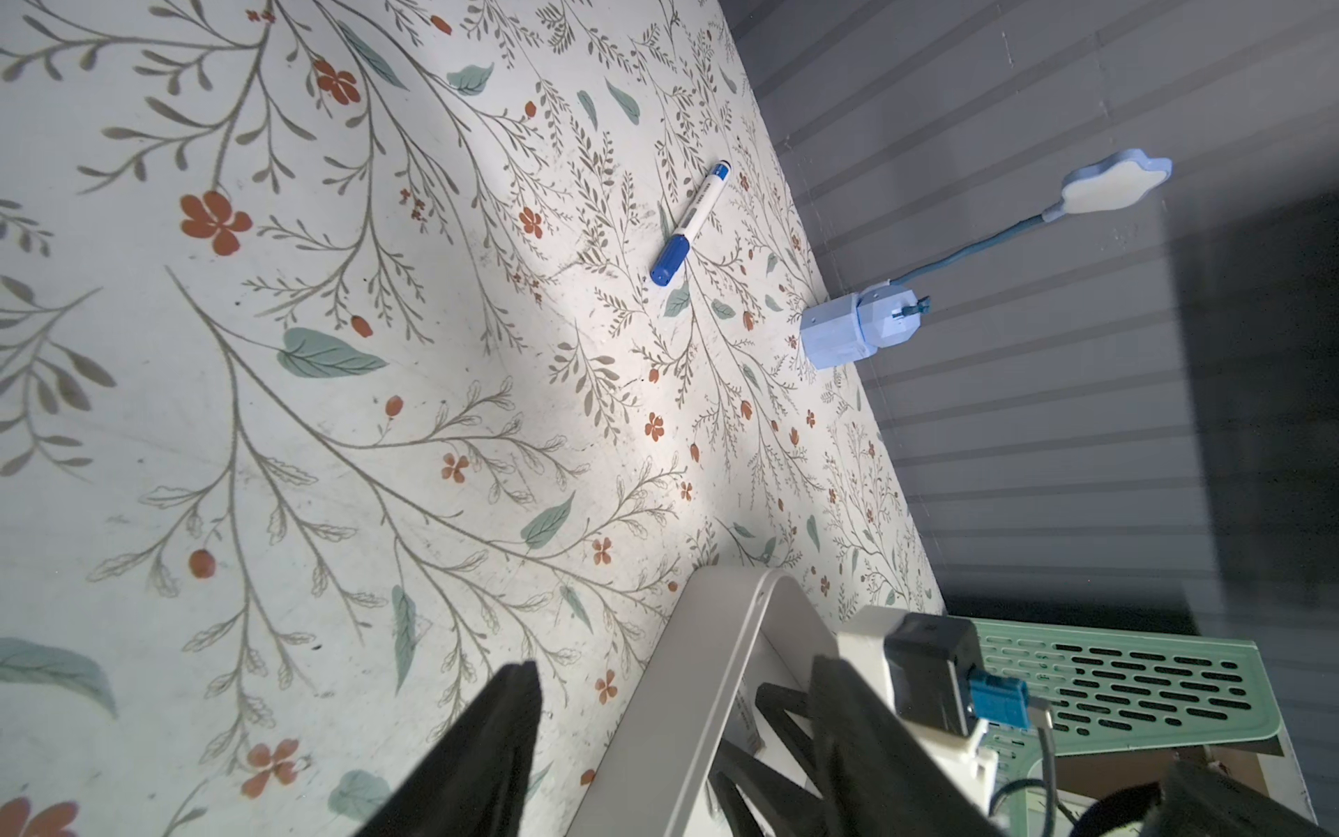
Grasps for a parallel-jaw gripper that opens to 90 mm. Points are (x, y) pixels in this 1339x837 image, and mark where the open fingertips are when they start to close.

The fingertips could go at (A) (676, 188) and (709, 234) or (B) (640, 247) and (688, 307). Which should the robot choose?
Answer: A

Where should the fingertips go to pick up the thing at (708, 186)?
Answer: [[674, 199], [702, 241]]

